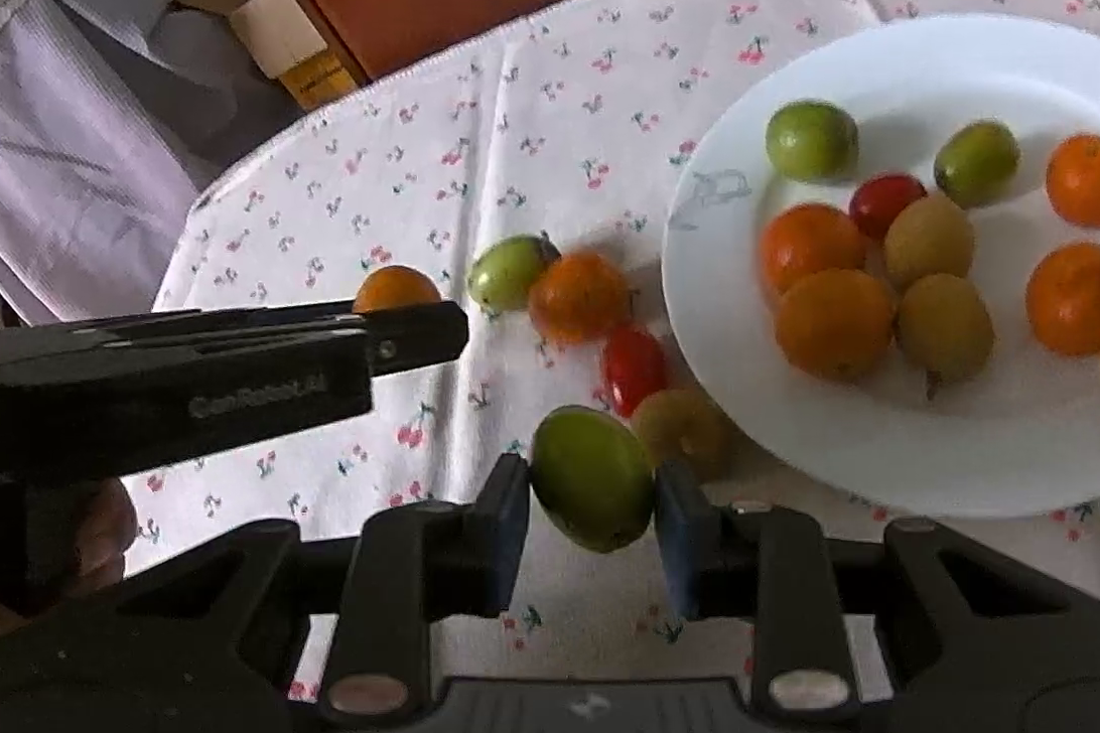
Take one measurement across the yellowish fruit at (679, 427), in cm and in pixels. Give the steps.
Actual size ≈ 3.1 cm
Edges: (648, 396), (725, 473)
Size in pixels = √((725 - 648)² + (473 - 396)²) = 109 px
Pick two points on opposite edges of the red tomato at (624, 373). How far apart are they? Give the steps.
Actual size ≈ 2.3 cm
Edges: (604, 390), (661, 343)
Size in pixels = √((661 - 604)² + (390 - 343)²) = 74 px
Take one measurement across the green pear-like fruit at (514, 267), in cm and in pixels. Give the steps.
Actual size ≈ 3.4 cm
Edges: (480, 306), (543, 236)
Size in pixels = √((543 - 480)² + (306 - 236)²) = 94 px
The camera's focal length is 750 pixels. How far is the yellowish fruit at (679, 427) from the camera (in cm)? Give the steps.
Distance = focal length · actual size / size in pixels = 750 · 3.1 / 109 = 21.3 cm
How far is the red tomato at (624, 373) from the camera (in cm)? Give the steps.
Distance = focal length · actual size / size in pixels = 750 · 2.3 / 74 = 23.3 cm
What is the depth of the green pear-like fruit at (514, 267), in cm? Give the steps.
Distance = focal length · actual size / size in pixels = 750 · 3.4 / 94 = 27.1 cm
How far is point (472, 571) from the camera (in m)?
0.09
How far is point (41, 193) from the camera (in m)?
0.54
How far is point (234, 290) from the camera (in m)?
0.38
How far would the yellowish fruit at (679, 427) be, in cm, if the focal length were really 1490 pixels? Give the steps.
Distance = focal length · actual size / size in pixels = 1490 · 3.1 / 109 = 42.4 cm
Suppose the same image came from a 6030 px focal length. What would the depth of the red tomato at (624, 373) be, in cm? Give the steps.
Distance = focal length · actual size / size in pixels = 6030 · 2.3 / 74 = 187.4 cm
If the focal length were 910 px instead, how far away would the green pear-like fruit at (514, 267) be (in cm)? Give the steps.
Distance = focal length · actual size / size in pixels = 910 · 3.4 / 94 = 32.9 cm
